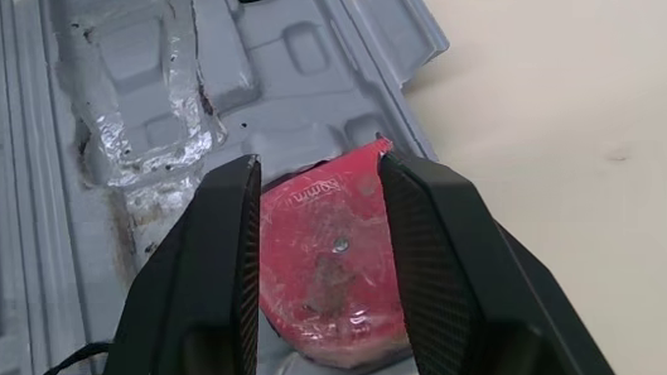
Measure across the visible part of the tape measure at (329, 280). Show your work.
Real size ~ 5.9 cm
Edge pixels: (320, 164), (337, 367)
Size in the image = sqrt((337 - 320)**2 + (367 - 164)**2) = 204 px
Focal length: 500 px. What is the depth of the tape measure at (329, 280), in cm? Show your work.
Distance from the camera = focal length * real size / size in the image = 500 * 5.9 / 204 = 14.5 cm
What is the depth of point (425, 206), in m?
0.07
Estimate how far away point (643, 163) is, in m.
0.18
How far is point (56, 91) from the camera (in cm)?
19.3
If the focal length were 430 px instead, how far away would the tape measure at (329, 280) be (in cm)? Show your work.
Distance from the camera = focal length * real size / size in the image = 430 * 5.9 / 204 = 12.4 cm
